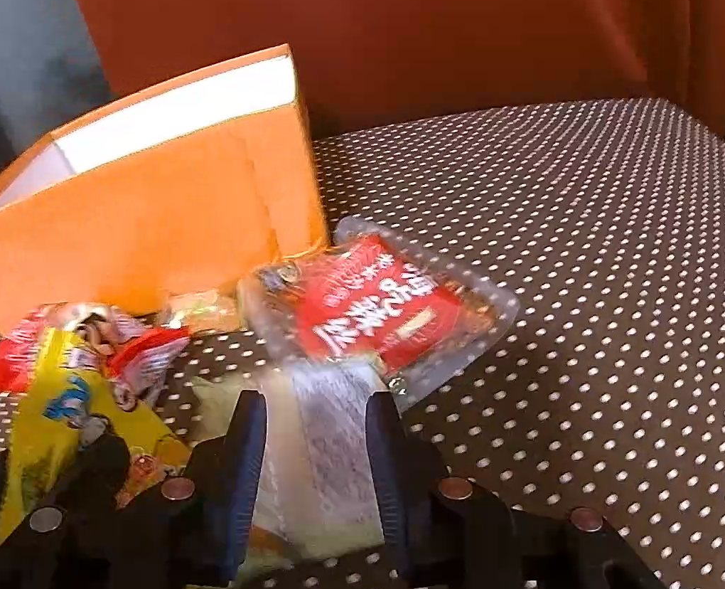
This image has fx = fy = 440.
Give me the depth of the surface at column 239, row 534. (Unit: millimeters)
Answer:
71
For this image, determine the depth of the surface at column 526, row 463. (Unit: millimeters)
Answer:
177
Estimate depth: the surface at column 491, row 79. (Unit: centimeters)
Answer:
46.3
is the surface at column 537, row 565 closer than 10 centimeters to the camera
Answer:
yes
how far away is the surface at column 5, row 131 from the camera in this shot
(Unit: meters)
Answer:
0.577
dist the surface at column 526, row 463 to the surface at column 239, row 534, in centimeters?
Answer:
14.7
